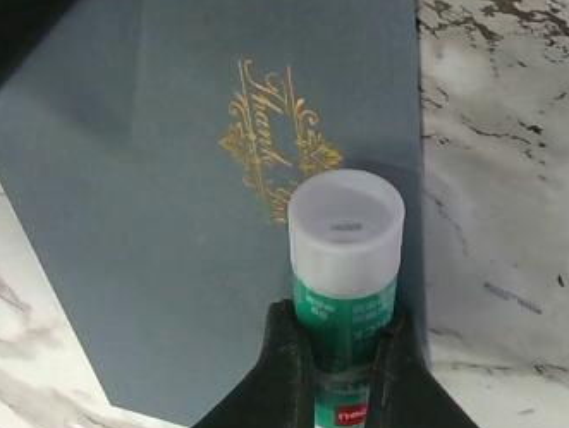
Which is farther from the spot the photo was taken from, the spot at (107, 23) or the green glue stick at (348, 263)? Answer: spot at (107, 23)
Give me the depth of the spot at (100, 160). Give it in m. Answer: 0.157
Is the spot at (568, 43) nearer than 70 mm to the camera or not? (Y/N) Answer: N.
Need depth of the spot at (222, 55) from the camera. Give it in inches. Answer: 5.0
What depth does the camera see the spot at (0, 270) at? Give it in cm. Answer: 20.7
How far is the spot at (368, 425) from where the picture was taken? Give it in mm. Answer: 88
